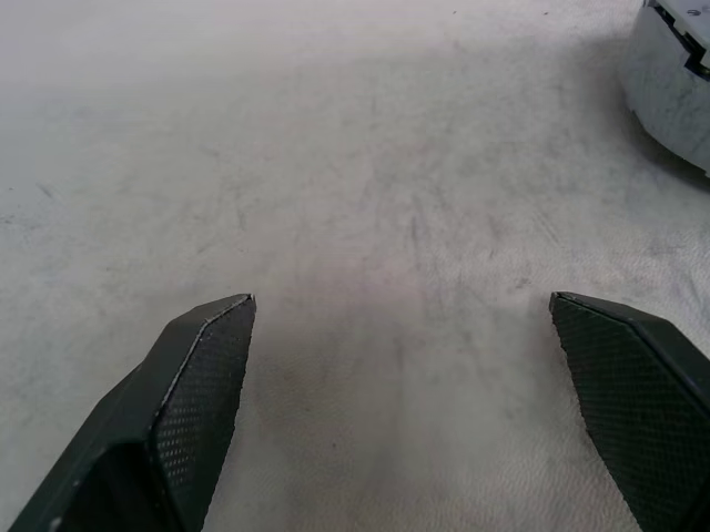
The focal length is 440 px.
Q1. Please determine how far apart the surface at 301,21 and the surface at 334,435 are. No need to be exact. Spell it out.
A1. Six inches.

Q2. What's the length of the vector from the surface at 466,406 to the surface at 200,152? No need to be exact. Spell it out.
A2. Four inches.

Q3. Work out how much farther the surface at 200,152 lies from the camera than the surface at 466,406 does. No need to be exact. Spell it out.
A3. Two inches.

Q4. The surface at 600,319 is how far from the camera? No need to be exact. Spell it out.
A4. Three inches.

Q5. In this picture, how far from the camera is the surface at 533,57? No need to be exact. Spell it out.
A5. Five inches.

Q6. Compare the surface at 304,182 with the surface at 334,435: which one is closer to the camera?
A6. The surface at 334,435.

